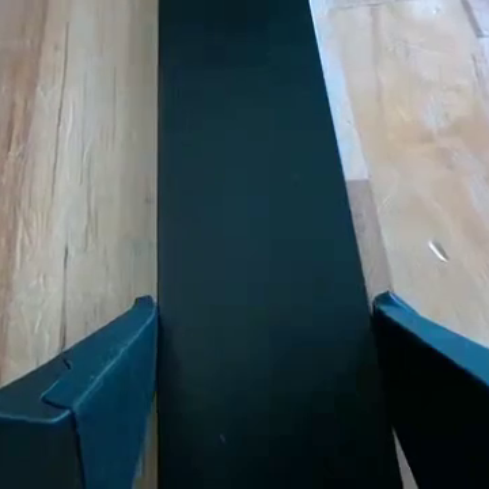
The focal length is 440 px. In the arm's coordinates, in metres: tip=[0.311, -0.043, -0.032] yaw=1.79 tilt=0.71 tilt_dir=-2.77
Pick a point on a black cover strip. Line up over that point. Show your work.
Black cover strip: at (272, 414)
Spot straight below the gripper: (268, 320)
Offset right in the picture ≈ 0.001 m
Offset up in the picture ≈ -0.022 m
Picture right, in the arm's axes = (cos(yaw), sin(yaw)) = (cos(1.79), sin(1.79)) = (-0.217, 0.976)
Picture up, in the arm's axes = (-sin(yaw), cos(yaw)) = (-0.976, -0.217)
Move = offset right * picture right + offset up * picture up = 0.001 * (-0.217, 0.976) + (-0.022) * (-0.976, -0.217) = (0.021, 0.006) m
New position = tip + move = (0.311, -0.043) + (0.021, 0.006) = (0.332, -0.037) m
Length of the move = sqrt(0.021^2 + 0.006^2) = 0.022 m
Lined up before moving (within 0.02 m)? 0.022 >= 0.02, so no
